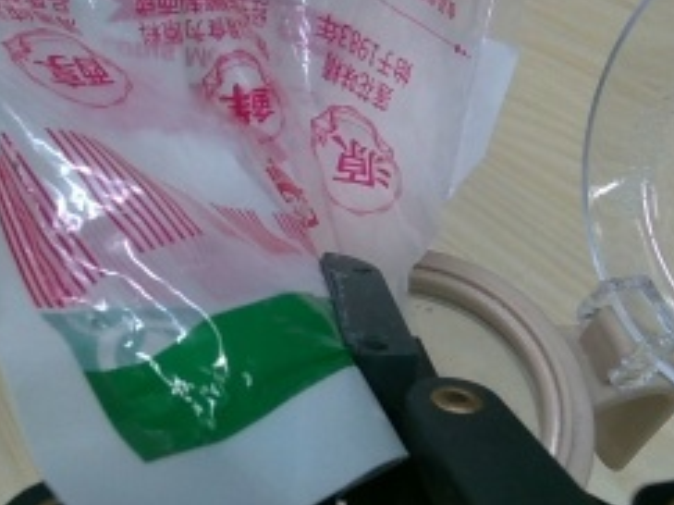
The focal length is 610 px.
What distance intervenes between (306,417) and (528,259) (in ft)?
0.710

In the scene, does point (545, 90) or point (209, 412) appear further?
point (545, 90)

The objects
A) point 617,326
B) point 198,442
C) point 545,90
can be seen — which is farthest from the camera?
point 545,90

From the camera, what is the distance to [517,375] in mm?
143

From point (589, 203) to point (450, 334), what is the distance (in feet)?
0.138

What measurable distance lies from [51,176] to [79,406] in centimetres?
3.2

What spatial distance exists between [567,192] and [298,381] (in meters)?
0.249

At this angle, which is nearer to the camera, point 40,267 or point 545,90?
point 40,267

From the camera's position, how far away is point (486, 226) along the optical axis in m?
0.281

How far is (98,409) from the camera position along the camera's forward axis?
0.203ft

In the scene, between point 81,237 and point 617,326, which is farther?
point 617,326

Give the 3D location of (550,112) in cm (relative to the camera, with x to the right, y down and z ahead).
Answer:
(10.9, -7.2, 32.9)

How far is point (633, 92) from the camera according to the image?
0.126m

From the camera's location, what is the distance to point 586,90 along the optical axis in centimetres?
33.8

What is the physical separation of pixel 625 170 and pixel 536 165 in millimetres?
178

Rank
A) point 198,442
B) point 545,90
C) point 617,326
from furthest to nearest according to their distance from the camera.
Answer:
1. point 545,90
2. point 617,326
3. point 198,442

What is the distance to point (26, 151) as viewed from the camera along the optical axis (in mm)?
77

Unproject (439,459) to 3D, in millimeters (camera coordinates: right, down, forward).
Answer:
(10, 21, 64)

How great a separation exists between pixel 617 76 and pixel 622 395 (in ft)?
0.215

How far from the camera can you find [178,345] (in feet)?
0.229

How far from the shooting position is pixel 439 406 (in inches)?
2.87

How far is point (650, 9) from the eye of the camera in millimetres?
116

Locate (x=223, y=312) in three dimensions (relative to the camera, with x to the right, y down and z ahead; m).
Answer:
(-0.014, 0.008, 0.075)
